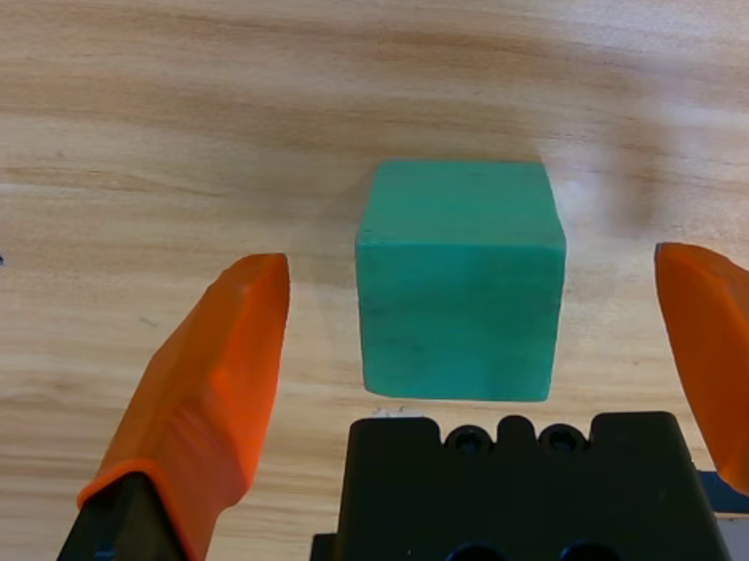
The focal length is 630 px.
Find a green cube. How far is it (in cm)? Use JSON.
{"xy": [462, 246], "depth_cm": 11.8}
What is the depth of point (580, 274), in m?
0.167
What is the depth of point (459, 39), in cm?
13.9
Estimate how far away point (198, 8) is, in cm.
13.8
